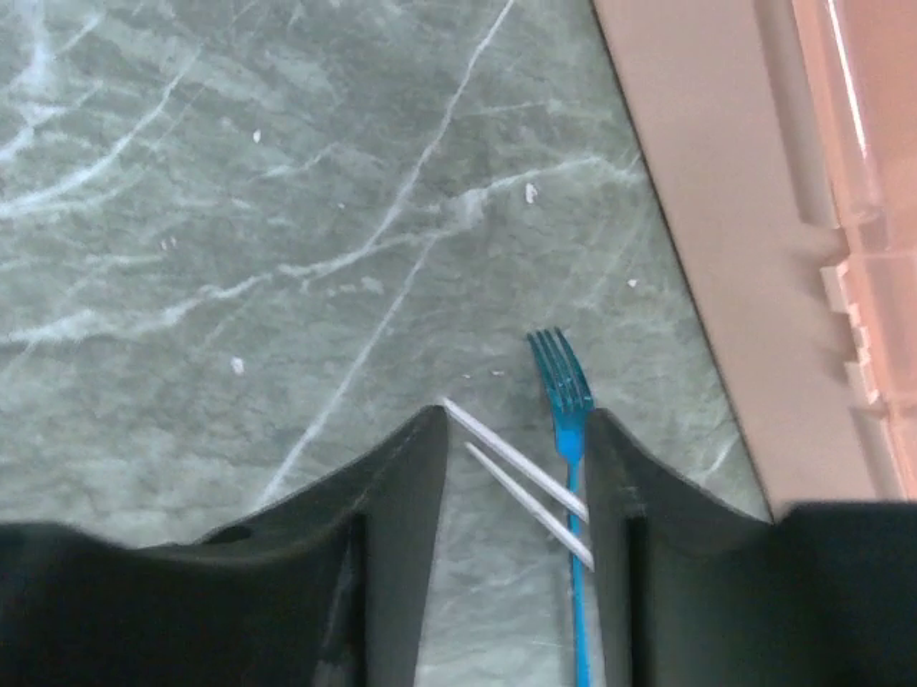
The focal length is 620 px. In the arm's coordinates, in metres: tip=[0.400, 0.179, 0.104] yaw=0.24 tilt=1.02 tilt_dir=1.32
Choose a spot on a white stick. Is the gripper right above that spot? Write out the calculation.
White stick: pixel (503, 478)
Spot straight below the gripper: (360, 386)
Gap right in the picture: about 0.065 m
Gap up in the picture: about -0.045 m
Picture right, in the arm's axes = (cos(yaw), sin(yaw)) = (cos(0.24), sin(0.24)) = (0.971, 0.238)
Picture up, in the arm's axes = (-sin(yaw), cos(yaw)) = (-0.238, 0.971)
Move = gap right * picture right + gap up * picture up = 0.065 * (0.971, 0.238) + (-0.045) * (-0.238, 0.971) = (0.074, -0.028) m
Target = tip + move = (0.400, 0.179) + (0.074, -0.028) = (0.474, 0.151) m
Distance to move = sqrt(0.074^2 + (-0.028)^2) = 0.079 m
Lined up (within 0.02 m)? 0.079 >= 0.02, so no
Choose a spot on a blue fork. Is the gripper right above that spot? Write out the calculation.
Blue fork: pixel (570, 400)
Spot straight below the gripper: (360, 386)
Gap right in the picture: about 0.090 m
Gap up in the picture: about -0.010 m
Picture right, in the arm's axes = (cos(yaw), sin(yaw)) = (cos(0.24), sin(0.24)) = (0.971, 0.238)
Picture up, in the arm's axes = (-sin(yaw), cos(yaw)) = (-0.238, 0.971)
Move = gap right * picture right + gap up * picture up = 0.090 * (0.971, 0.238) + (-0.010) * (-0.238, 0.971) = (0.090, 0.012) m
Target = tip + move = (0.400, 0.179) + (0.090, 0.012) = (0.490, 0.191) m
Distance to move = sqrt(0.090^2 + 0.012^2) = 0.091 m
Lined up (within 0.02 m)? 0.091 >= 0.02, so no
